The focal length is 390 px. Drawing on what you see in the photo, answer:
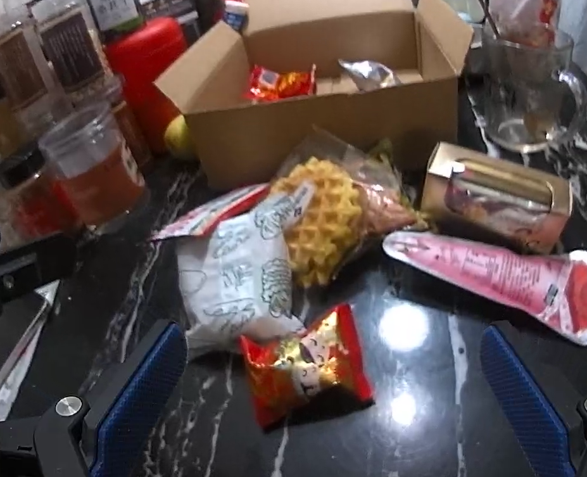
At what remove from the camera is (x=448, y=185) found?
0.236 m

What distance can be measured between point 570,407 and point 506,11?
47.6 cm

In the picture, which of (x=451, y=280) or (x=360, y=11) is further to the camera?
(x=360, y=11)

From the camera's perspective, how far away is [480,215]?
23.4cm

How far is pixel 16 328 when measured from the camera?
286 millimetres

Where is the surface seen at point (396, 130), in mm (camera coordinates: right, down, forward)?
(83, -88, 300)

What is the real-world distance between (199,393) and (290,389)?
72mm

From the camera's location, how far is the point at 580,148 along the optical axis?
11.71 inches

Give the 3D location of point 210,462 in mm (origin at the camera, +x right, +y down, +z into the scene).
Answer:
(-50, 127, 192)

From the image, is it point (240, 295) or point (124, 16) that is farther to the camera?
point (124, 16)

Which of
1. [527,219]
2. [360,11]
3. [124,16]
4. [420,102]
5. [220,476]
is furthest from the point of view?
[360,11]

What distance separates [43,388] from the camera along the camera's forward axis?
248mm

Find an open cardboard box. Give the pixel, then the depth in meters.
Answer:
(257, 136), 0.320 meters

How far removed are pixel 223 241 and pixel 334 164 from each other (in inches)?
3.69

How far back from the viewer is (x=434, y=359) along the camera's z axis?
0.207m

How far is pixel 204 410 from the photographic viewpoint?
0.217 m

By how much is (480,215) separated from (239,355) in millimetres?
181

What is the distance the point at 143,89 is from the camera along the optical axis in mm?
395
